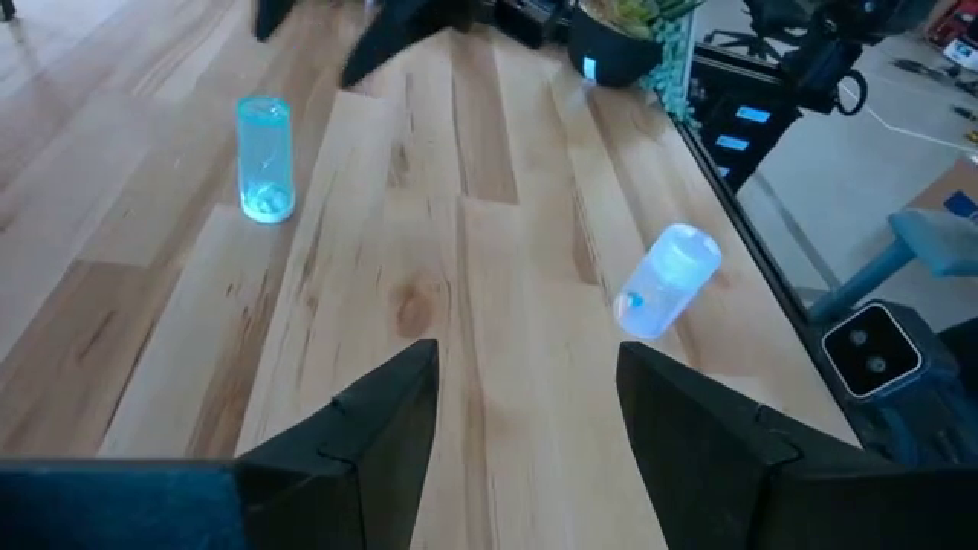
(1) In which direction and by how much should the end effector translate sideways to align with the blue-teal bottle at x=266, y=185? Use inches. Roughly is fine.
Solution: Left: 5 inches.
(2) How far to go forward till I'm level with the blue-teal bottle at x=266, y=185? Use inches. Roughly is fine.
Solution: About 6 inches.
